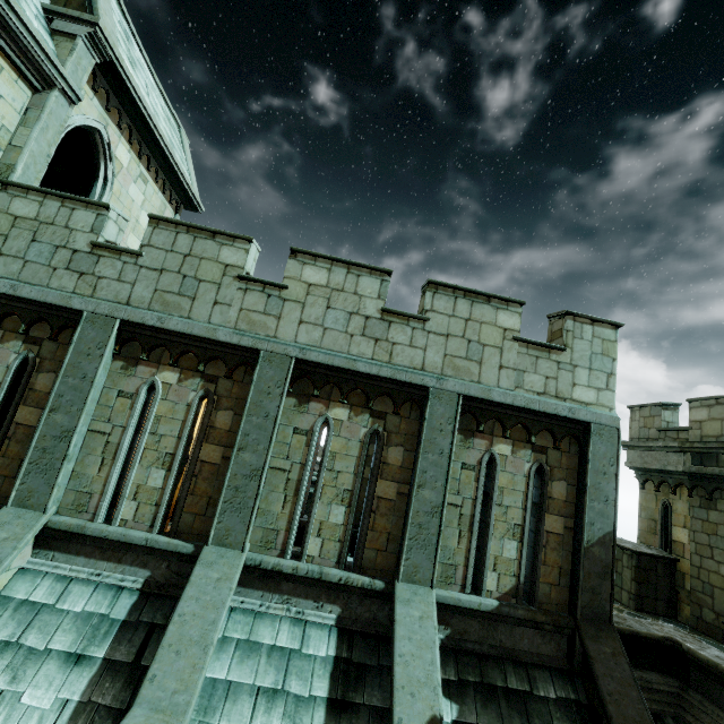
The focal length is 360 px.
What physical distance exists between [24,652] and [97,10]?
12.6 metres

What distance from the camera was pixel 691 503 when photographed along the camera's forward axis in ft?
32.5

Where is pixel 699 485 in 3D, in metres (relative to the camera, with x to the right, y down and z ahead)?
(9.10, 3.34, 9.76)

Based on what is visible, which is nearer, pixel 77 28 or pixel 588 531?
pixel 588 531

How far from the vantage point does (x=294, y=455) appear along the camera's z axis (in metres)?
6.56

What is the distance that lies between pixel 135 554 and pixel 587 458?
8.12m

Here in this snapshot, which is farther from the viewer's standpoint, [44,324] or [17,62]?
[17,62]

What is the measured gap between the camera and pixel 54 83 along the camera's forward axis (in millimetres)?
7703

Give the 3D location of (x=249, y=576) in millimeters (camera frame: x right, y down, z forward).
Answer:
(-1886, 3592, 6066)

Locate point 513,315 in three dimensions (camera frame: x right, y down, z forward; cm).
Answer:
(304, -94, 729)

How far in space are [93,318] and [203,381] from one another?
221 centimetres

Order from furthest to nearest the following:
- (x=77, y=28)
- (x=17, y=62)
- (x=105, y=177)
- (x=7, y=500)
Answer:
(x=105, y=177) → (x=77, y=28) → (x=17, y=62) → (x=7, y=500)

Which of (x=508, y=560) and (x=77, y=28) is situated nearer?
(x=508, y=560)

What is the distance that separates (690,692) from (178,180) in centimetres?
1827

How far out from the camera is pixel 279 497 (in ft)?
21.0

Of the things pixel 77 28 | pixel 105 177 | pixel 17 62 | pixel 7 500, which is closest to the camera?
pixel 7 500

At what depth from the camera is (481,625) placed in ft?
20.5

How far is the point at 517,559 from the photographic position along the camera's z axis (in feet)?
21.5

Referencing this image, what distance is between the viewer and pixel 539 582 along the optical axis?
254 inches

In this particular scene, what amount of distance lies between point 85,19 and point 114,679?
41.5 ft

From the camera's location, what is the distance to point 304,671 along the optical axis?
5.38 metres

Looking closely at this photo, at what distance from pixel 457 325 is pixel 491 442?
2359 mm

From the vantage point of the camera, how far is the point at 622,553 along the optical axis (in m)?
10.3
